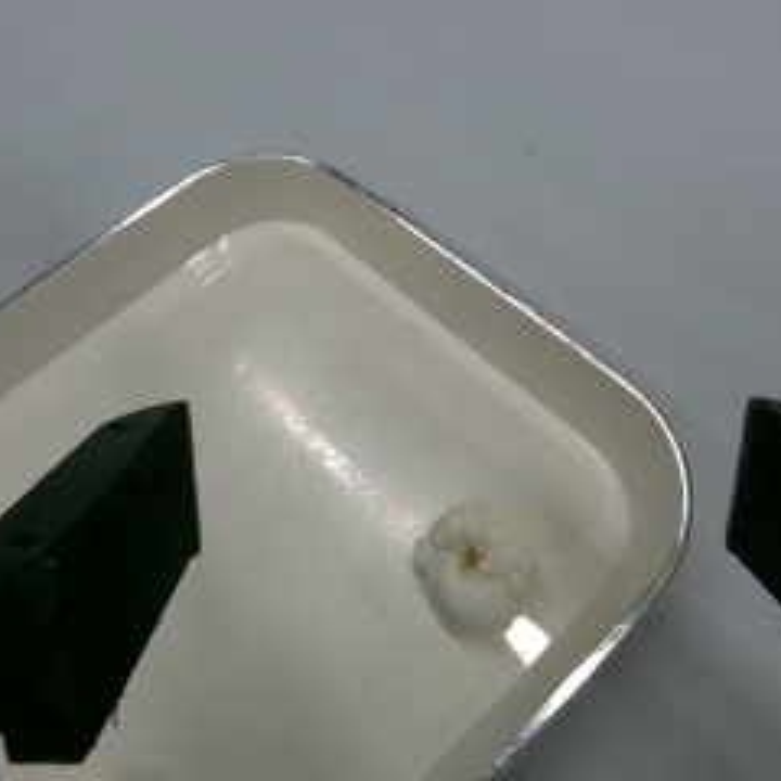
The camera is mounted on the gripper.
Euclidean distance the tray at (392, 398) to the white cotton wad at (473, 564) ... 2 inches
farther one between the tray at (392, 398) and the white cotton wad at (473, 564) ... The tray
